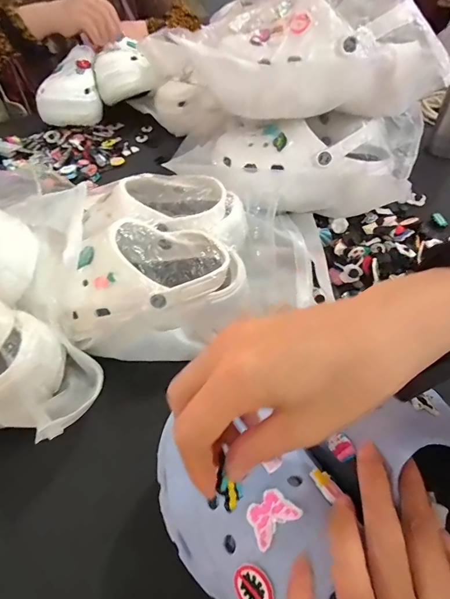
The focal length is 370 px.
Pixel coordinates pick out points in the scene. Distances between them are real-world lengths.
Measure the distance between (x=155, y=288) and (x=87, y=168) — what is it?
0.403 metres

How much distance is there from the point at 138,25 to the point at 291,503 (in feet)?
3.185

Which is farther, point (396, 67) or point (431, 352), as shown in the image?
point (396, 67)

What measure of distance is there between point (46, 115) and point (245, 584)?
0.759 m

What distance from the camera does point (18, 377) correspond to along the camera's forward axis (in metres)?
0.298

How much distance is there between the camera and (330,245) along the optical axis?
491 mm

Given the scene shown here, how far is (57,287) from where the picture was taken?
1.221 ft

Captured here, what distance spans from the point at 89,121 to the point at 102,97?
6.1 cm

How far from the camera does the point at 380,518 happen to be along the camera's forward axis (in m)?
0.195

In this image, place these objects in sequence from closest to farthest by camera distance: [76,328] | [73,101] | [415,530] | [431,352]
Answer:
[431,352], [415,530], [76,328], [73,101]

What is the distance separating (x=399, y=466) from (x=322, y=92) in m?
0.401

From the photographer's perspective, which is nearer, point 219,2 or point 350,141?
point 350,141

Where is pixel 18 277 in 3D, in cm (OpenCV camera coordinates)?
(-20.3, -2.1, 36.0)

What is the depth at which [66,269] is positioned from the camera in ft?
1.240

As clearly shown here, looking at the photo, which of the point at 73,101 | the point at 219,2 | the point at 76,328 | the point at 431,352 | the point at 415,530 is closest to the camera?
the point at 431,352

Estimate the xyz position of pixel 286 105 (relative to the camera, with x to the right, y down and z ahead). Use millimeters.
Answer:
(75, -236, 445)

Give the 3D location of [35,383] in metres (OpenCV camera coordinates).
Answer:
(-0.162, 0.072, 0.312)

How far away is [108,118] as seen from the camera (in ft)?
2.484

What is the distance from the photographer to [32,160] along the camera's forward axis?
659 millimetres

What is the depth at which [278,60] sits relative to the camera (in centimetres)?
42.7

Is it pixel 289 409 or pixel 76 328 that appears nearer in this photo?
pixel 289 409

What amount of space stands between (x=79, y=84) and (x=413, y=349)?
2.368ft

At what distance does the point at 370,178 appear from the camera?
461 mm
